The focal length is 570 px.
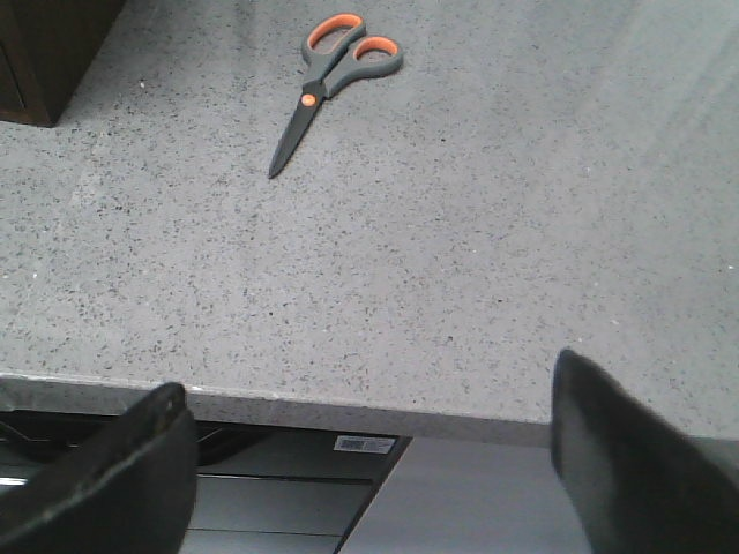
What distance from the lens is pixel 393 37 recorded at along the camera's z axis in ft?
1.638

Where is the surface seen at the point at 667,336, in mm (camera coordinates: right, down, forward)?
(188, 45, 357)

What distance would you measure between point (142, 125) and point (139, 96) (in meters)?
0.029

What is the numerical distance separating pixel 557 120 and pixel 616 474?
423 millimetres

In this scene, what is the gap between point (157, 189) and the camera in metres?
0.355

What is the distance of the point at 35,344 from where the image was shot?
0.286 metres

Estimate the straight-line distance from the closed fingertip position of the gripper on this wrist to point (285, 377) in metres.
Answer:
0.189

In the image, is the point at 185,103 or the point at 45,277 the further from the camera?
the point at 185,103

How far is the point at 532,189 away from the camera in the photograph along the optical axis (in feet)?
1.358

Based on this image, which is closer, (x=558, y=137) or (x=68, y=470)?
(x=68, y=470)

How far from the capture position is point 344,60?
453 millimetres

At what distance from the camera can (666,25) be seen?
598 millimetres

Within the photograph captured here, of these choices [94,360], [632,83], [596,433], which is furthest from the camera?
[632,83]

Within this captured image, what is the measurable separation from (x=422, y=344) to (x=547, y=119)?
0.811 ft

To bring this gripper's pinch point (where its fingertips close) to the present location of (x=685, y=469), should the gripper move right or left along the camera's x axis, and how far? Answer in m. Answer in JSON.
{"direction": "right", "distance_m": 0.040}

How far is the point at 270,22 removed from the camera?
48.0 cm

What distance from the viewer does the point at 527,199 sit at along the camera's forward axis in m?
0.407

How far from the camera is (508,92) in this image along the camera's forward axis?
0.480 metres

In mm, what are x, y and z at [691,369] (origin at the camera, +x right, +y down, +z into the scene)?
(196, 64, 345)

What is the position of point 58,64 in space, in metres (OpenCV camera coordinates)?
(-0.194, -0.126, 0.361)

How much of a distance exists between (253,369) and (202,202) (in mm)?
118

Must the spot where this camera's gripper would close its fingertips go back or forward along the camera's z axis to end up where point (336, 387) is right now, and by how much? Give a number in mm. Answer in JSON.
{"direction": "forward", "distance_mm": 183}

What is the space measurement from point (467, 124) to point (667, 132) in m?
0.180

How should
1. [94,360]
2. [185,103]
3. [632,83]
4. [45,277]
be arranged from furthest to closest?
[632,83] > [185,103] > [45,277] > [94,360]

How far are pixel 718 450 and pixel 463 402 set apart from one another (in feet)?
0.503

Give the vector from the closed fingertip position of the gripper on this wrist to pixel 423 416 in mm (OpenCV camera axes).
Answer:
(28, 49, 187)

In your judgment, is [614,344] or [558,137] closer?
[614,344]
